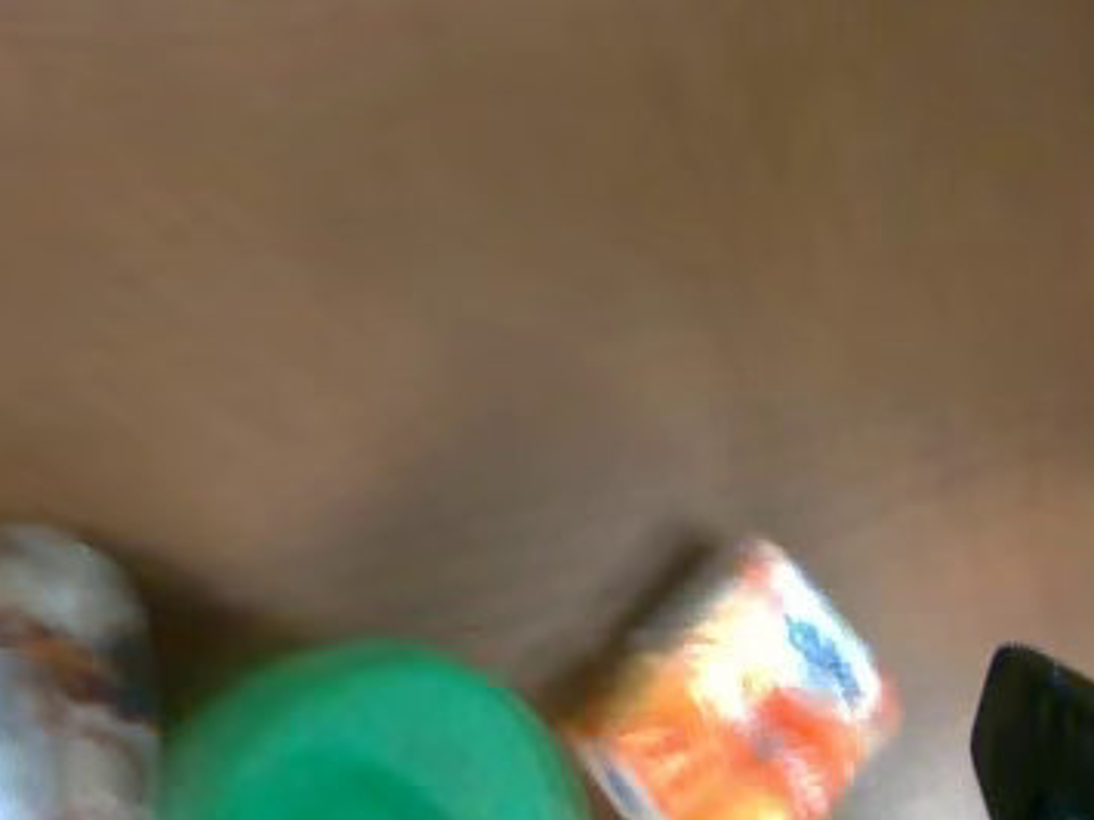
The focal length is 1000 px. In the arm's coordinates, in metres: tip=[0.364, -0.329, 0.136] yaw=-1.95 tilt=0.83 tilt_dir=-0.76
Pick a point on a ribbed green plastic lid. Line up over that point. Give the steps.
Ribbed green plastic lid: at (368, 784)
Going straight down, the gripper lands at: (329, 693)
Error right in the image ≈ 0.006 m
Error up in the image ≈ -0.013 m
Image right, in the arm's axes = (cos(yaw), sin(yaw)) = (cos(-1.95), sin(-1.95)) = (-0.370, -0.929)
Image up, in the arm's axes = (-sin(yaw), cos(yaw)) = (0.929, -0.370)
Move = error right · image right + error up · image up = 0.006 · (-0.370, -0.929) + (-0.013) · (0.929, -0.370) = (-0.014, -0.001) m
New position = tip + move = (0.364, -0.329) + (-0.014, -0.001) = (0.350, -0.330) m
Distance to move = √((-0.014)² + (-0.001)²) = 0.014 m
Already lined up (within 0.02 m)? 0.014 < 0.02, so yes
